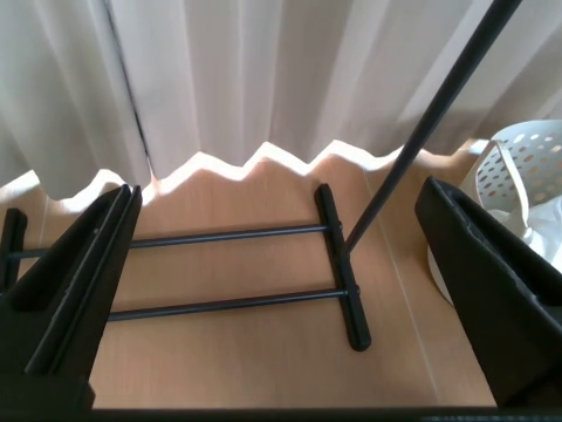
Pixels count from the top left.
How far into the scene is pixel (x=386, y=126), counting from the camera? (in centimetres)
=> About 98.5 centimeters.
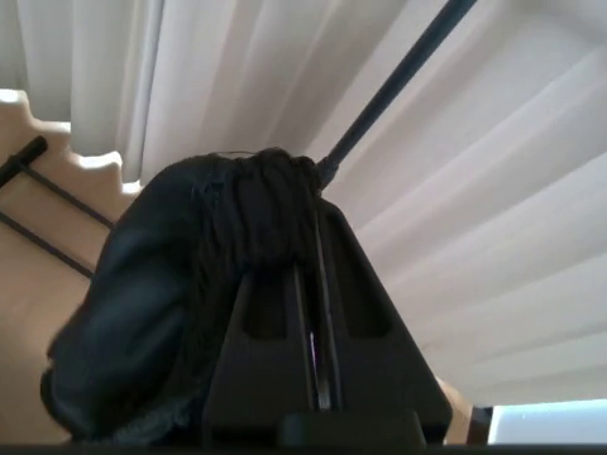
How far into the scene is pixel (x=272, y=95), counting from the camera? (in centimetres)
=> About 89.6 centimeters.
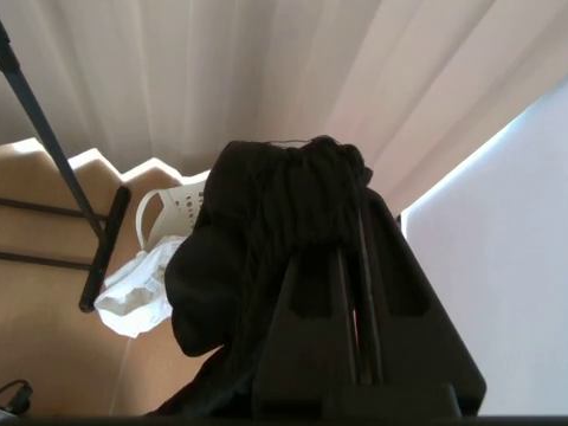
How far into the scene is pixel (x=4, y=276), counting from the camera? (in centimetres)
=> About 114.6 centimeters.
